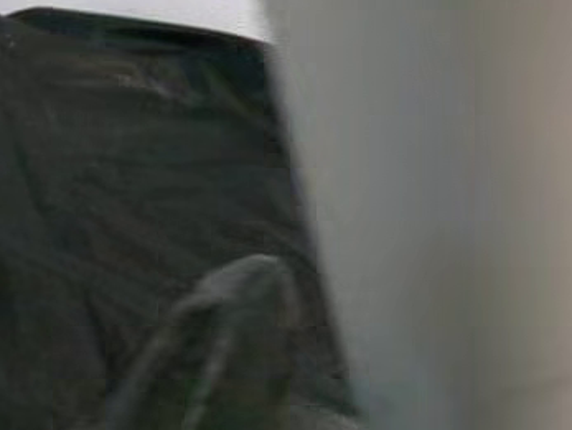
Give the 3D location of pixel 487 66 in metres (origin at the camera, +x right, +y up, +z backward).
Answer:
(0.017, 0.012, -0.053)

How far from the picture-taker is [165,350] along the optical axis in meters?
0.072

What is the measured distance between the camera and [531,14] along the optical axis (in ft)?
0.165

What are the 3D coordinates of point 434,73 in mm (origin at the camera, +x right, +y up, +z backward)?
(13, 12, -56)

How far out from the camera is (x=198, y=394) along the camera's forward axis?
0.218ft

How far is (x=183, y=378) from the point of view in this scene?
6.8cm

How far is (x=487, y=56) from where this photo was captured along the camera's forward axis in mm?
53

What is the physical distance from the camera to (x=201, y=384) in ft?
0.221

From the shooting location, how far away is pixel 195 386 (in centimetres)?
6.7

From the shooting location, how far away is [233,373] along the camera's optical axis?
70 millimetres

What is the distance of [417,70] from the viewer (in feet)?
0.187

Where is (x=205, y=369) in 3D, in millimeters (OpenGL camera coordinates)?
(-8, -15, -69)
